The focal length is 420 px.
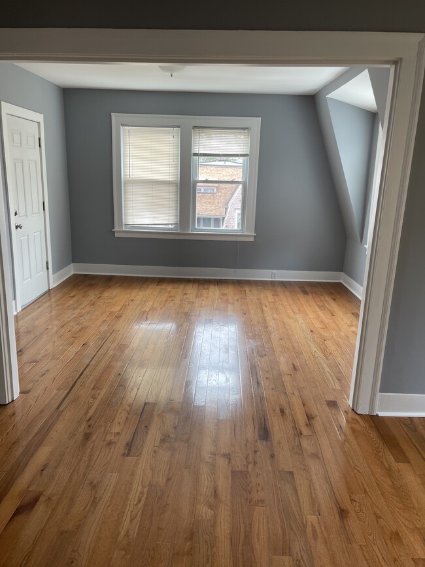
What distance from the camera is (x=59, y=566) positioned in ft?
5.34

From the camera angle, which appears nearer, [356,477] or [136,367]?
[356,477]

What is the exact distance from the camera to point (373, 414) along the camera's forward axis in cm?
272

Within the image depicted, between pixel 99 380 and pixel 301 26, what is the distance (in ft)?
8.58

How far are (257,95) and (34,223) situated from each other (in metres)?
3.27

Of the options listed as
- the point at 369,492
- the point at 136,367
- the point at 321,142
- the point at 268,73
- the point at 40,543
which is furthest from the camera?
the point at 321,142

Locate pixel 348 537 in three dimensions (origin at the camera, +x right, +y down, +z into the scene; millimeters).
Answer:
(586, 1098, 1798)

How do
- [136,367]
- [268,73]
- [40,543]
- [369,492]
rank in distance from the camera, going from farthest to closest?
[268,73], [136,367], [369,492], [40,543]

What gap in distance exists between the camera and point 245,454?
232cm

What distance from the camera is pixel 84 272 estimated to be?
613 centimetres

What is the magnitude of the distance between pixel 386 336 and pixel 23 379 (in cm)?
255

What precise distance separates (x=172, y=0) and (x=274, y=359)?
2.63 m

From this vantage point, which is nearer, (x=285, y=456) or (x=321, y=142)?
(x=285, y=456)

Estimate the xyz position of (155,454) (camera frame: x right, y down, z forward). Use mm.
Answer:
(-316, 942, 2299)

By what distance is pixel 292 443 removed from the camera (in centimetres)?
243

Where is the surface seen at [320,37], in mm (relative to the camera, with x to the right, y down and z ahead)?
(569, -1300, 2201)

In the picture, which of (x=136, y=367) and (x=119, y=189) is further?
(x=119, y=189)

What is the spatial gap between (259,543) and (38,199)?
14.6ft

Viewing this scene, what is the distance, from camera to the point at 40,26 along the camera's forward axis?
2.25 metres

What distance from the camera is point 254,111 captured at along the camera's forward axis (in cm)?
554

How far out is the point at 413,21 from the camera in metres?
2.19

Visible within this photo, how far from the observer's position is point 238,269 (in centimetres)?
607

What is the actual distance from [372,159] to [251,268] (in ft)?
7.02
